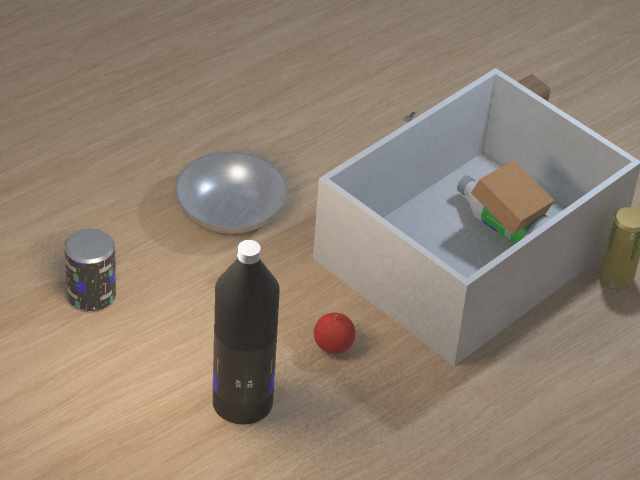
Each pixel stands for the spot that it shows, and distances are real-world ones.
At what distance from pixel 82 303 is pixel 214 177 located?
0.345m

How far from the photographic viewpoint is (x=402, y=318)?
9.274 ft

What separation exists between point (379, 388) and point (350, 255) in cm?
22.3

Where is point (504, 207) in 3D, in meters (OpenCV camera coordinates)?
(0.283, -0.050, 2.878)

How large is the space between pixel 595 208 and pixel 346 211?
15.01 inches

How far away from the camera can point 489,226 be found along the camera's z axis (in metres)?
2.978

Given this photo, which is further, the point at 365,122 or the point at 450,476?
the point at 365,122

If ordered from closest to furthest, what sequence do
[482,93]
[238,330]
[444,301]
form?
1. [238,330]
2. [444,301]
3. [482,93]

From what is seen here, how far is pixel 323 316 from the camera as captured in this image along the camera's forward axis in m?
2.775

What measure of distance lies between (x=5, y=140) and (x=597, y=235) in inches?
38.41

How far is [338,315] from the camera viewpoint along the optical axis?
9.085 feet

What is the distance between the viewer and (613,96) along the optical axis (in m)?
3.258

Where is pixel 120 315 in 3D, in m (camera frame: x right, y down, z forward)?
(-0.300, 0.113, 2.821)

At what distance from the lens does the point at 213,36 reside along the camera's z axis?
3314 millimetres

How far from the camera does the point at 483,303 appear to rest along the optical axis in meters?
2.740

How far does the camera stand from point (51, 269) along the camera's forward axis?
288.1 centimetres

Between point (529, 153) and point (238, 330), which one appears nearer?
point (238, 330)

